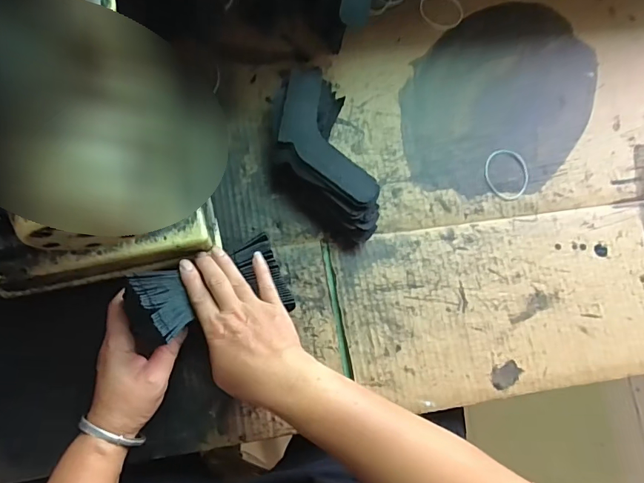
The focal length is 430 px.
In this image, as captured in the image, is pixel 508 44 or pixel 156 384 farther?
pixel 508 44

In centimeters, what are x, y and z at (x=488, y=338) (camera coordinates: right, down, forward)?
(17.9, 10.8, 48.5)

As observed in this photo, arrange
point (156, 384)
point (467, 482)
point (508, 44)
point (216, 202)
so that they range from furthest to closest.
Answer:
point (508, 44)
point (216, 202)
point (156, 384)
point (467, 482)

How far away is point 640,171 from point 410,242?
1.006 feet

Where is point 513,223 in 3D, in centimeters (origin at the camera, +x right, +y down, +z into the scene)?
(22.1, -1.9, 53.0)

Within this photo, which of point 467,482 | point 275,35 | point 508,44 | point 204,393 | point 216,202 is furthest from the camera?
point 508,44

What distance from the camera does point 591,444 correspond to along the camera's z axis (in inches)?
49.25

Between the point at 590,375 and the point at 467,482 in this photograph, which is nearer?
the point at 467,482

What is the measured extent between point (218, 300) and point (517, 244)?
0.35 metres

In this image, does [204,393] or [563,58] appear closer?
[204,393]

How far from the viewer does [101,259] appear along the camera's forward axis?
38.8cm

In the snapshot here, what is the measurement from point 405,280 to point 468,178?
14.7 cm

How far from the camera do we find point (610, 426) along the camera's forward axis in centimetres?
125.6

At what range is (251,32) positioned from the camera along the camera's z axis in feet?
1.73

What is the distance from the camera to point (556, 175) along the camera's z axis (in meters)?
0.55

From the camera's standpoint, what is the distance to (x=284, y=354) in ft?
1.17

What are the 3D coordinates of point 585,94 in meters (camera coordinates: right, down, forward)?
(0.321, -0.178, 0.583)

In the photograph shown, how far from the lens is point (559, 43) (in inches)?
23.49

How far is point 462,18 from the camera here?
57.8cm

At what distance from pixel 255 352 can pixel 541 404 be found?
47.41 inches

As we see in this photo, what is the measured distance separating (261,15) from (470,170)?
30.7 centimetres

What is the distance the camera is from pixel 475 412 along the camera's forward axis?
4.191ft

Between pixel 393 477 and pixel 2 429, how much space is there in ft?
1.22
